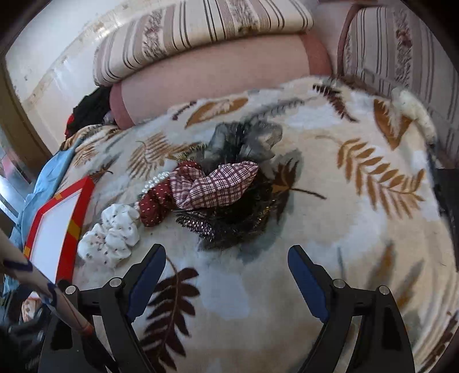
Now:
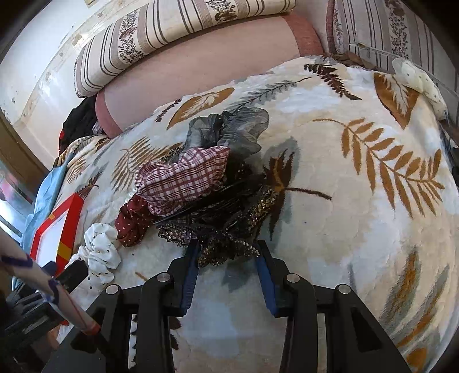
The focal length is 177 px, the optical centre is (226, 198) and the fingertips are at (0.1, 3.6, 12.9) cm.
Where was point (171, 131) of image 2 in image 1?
[190, 130]
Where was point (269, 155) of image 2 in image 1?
[278, 161]
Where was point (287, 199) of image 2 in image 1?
[290, 196]
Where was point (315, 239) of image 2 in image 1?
[311, 227]
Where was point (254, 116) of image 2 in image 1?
[270, 129]
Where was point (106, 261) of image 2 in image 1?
[126, 237]
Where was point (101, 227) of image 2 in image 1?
[122, 207]
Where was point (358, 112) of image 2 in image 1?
[354, 133]
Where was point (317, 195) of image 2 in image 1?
[314, 195]
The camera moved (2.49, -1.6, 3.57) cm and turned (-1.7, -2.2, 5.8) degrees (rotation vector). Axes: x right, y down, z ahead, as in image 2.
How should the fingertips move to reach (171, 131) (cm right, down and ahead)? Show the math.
In image 1: (190, 130)
Lens distortion: too large to triangulate
Estimated depth ≈ 29.4 cm
Right of the camera ≈ -9.9 cm
Down from the camera ≈ -12.2 cm
Offset = (right, down, depth) − fingertips = (-9.9, -12.2, 29.4) − (0.1, 3.6, 12.9) = (-10.0, -15.8, 16.5) cm
Between the fingers? no
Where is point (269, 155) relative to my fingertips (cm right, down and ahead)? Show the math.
In image 1: (278, 161)
Lens distortion: too large to triangulate
Estimated depth ≈ 18.5 cm
Right of the camera ≈ 4.6 cm
Down from the camera ≈ -4.7 cm
Offset = (right, down, depth) − fingertips = (4.6, -4.7, 18.5) − (0.1, 3.6, 12.9) = (4.5, -8.3, 5.6) cm
Between the fingers? no
